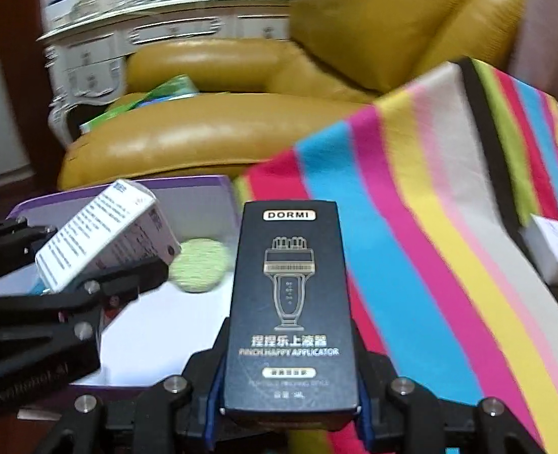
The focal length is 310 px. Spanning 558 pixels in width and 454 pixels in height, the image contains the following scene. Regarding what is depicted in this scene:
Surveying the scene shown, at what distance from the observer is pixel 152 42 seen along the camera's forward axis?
85.7 cm

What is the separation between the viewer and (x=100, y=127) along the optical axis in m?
0.327

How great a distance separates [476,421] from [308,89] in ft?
2.235

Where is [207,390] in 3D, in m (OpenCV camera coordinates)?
(-0.020, 0.044, 0.075)

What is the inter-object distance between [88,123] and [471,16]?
0.865 m

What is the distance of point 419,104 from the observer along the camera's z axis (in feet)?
0.972

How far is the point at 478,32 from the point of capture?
31.9 cm

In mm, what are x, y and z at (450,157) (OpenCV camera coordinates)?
(197, -84, 317)

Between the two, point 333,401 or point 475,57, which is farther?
point 475,57

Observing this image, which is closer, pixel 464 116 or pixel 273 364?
pixel 273 364

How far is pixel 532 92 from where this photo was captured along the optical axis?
319mm

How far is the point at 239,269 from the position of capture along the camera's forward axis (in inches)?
4.12

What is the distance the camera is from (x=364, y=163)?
0.315 m

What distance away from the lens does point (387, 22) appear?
40.5 centimetres

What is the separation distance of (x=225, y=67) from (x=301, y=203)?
820 millimetres

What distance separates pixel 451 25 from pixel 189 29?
0.847 m

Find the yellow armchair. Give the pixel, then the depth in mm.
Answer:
(336, 56), 553 mm

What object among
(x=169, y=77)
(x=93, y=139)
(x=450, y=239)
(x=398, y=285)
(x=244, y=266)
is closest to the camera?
(x=244, y=266)
